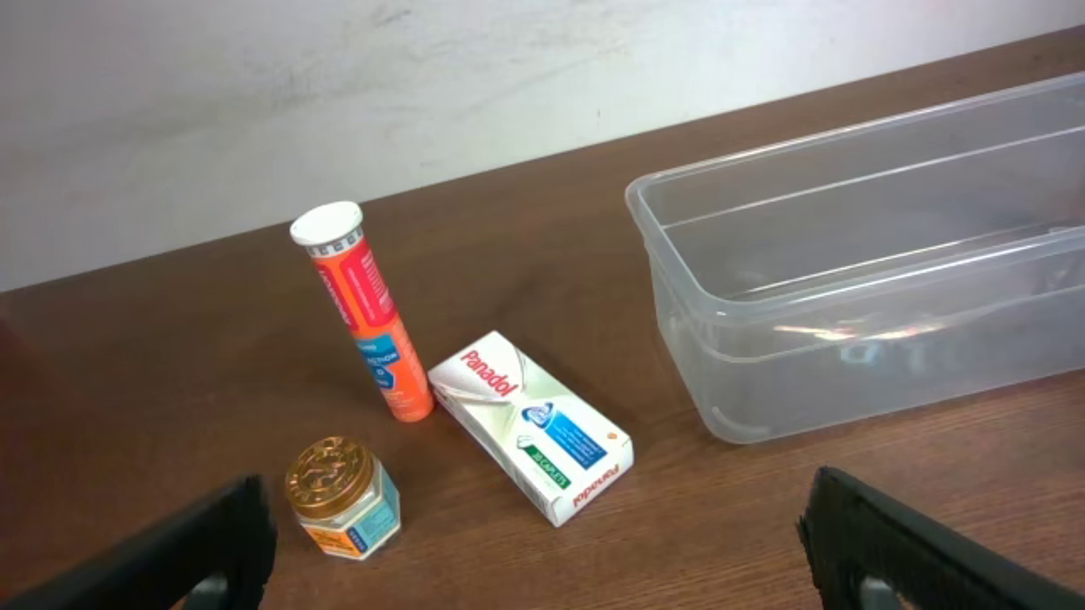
In this shot, the vertical image direction of the slim orange tube with respect to the small white box at pixel x=560, y=448 is up.
Sliding the slim orange tube over to the little gold-lidded jar would move it in the image in this vertical direction: down.
The small white box at pixel x=560, y=448, compared to the slim orange tube, appears on the right side in the image.
To place the small white box at pixel x=560, y=448 at the little gold-lidded jar, the robot would have to move it horizontally to the left in the image.
